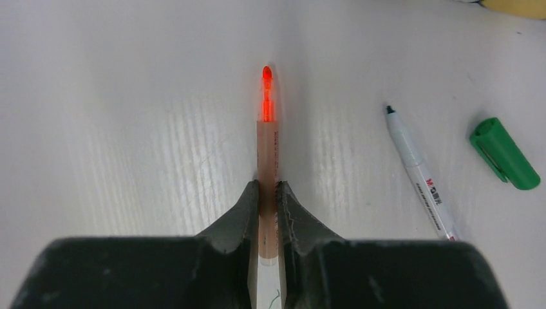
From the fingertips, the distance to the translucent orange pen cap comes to 38 mm.
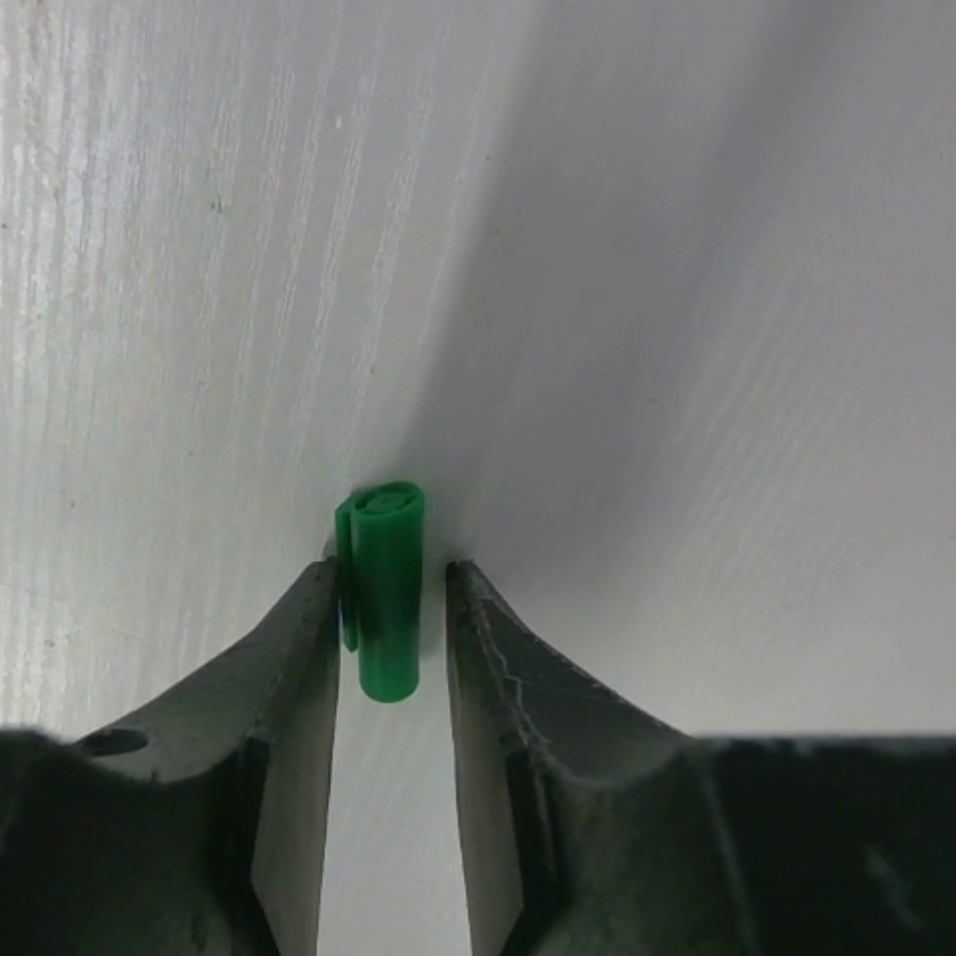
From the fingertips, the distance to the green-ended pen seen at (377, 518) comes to 17 mm.
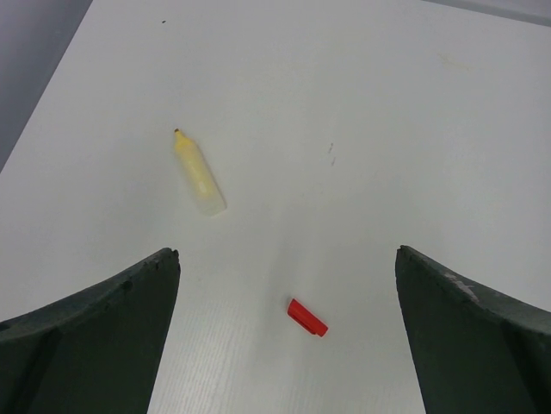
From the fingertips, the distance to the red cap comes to 205 mm.
